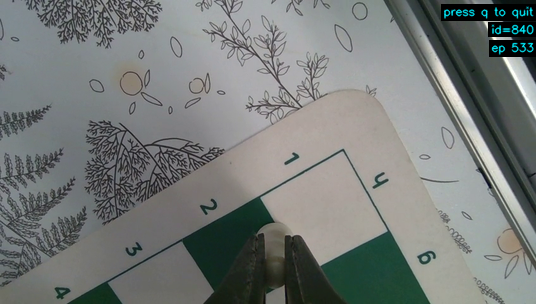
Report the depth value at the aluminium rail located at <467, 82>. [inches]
4.5 inches
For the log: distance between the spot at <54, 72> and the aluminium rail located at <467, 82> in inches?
6.6 inches
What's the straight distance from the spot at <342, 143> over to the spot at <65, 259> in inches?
4.9 inches
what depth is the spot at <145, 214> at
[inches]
4.4 inches
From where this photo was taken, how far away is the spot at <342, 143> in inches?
4.2 inches
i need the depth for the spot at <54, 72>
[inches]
4.2 inches
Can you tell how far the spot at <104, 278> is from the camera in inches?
4.5 inches
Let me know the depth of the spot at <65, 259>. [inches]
4.5 inches
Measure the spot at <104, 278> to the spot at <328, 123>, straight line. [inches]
4.4 inches
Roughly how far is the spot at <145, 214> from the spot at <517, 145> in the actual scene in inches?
6.1 inches
